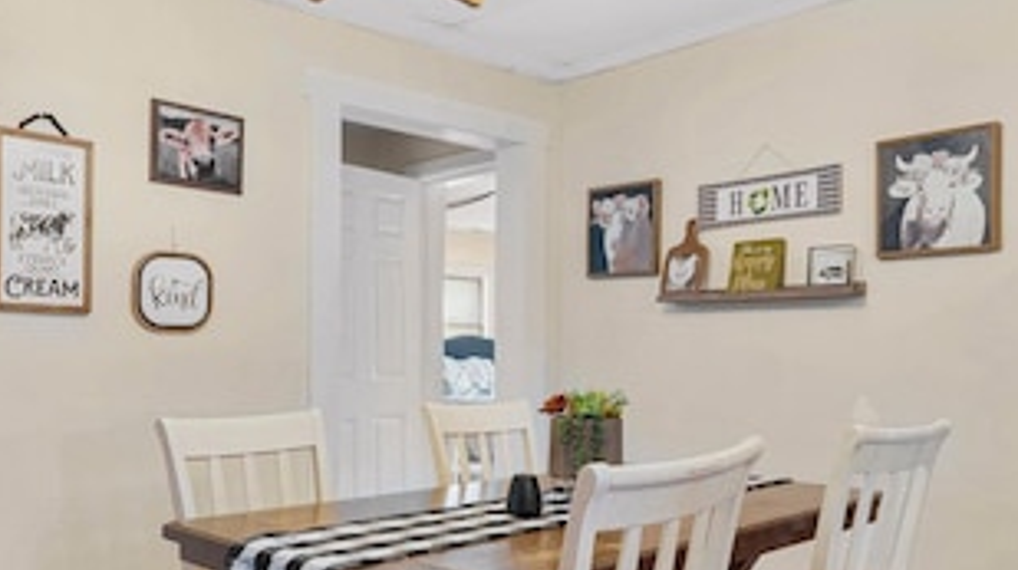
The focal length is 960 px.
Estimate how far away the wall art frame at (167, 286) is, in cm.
301.8
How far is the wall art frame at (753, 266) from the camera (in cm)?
352.7
